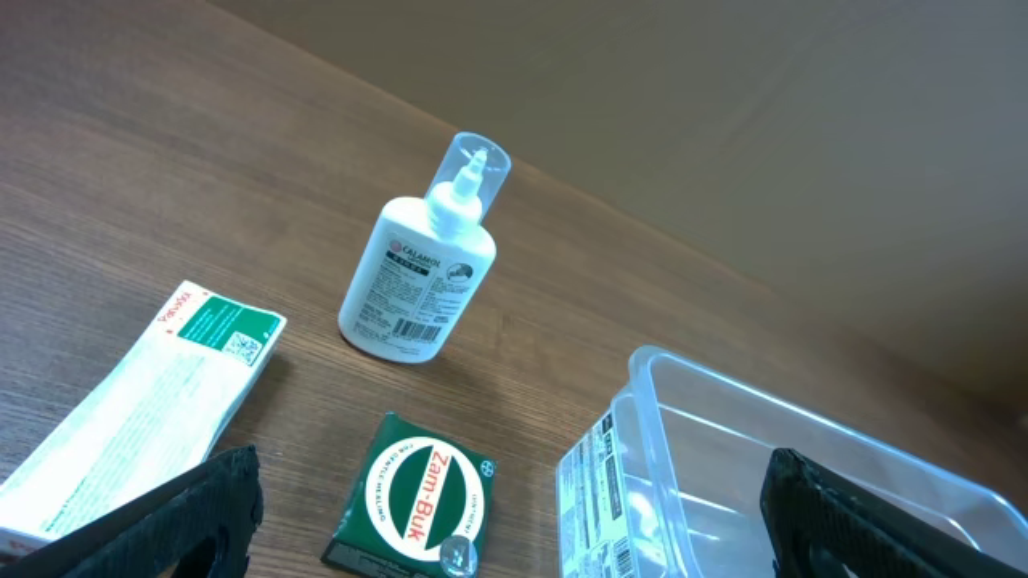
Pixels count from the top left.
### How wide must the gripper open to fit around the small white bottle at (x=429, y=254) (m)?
I'd say 0.06 m.

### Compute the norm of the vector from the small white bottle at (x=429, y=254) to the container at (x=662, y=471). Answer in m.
Roughly 0.15 m in a straight line.

